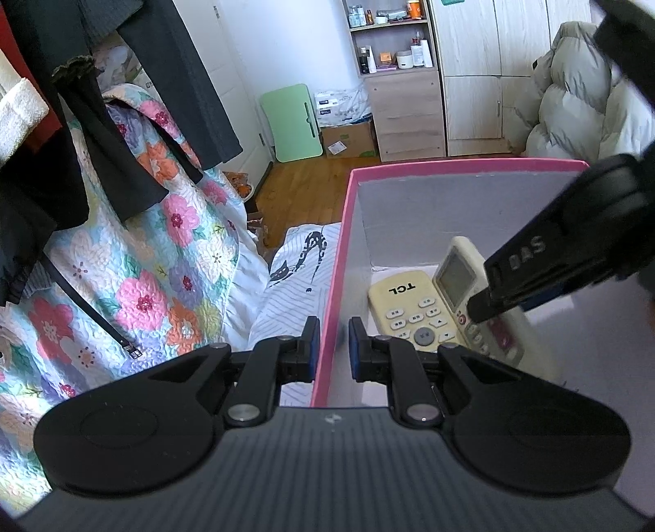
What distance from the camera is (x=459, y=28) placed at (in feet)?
4.075

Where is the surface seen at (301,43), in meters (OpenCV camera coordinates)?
(-0.189, -1.424, 1.718)

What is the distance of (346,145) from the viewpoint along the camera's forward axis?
80.75 inches

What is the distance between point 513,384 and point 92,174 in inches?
33.91

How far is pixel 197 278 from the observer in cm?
92.7

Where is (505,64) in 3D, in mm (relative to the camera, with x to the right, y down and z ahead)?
(1036, -1109, 1318)

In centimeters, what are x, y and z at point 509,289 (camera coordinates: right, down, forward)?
(7.3, 1.5, 10.8)

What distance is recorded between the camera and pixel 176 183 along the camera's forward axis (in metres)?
0.861

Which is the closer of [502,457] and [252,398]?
[502,457]

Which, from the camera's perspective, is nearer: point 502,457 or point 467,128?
point 502,457

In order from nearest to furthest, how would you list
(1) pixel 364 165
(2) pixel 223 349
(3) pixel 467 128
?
(2) pixel 223 349 → (3) pixel 467 128 → (1) pixel 364 165

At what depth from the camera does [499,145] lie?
1.689 metres

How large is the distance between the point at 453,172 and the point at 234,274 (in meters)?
0.933

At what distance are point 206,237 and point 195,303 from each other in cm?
22.3

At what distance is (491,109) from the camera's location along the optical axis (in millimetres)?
1536

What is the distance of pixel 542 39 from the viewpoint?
1126 mm

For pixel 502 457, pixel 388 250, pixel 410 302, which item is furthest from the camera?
pixel 388 250

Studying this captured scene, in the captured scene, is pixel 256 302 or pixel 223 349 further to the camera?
pixel 256 302

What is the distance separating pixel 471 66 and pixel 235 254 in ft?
5.328

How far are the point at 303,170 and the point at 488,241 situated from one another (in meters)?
2.021

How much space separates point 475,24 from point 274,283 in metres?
1.812

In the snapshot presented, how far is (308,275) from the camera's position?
1.013 ft

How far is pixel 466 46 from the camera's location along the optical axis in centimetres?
131.1
